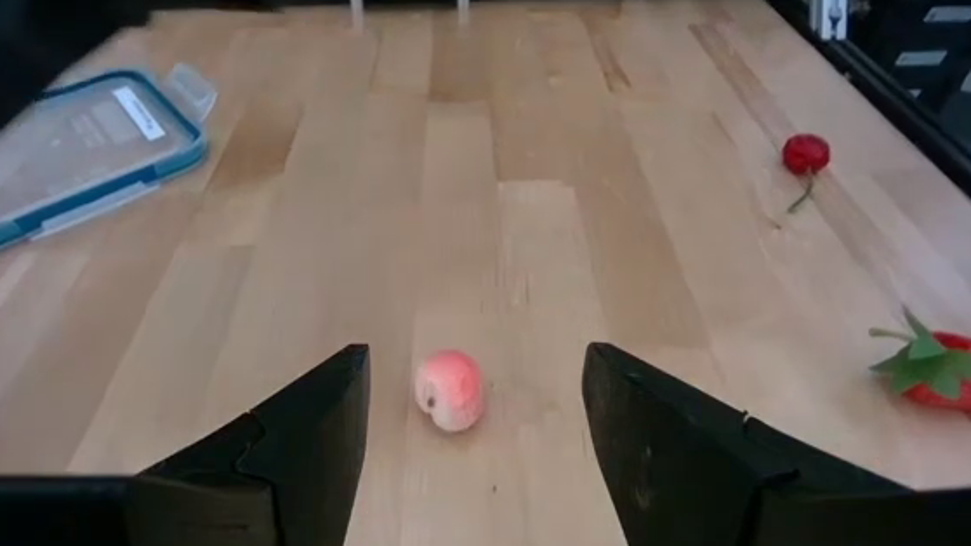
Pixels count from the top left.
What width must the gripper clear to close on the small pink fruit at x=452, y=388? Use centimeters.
Looks like 3 centimeters.

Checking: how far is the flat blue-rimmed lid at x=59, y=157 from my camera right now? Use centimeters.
That's 38 centimeters.

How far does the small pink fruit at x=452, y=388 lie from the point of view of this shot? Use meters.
About 0.23 meters from the camera.

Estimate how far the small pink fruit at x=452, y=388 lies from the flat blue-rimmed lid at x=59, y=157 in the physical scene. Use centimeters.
That's roughly 33 centimeters.

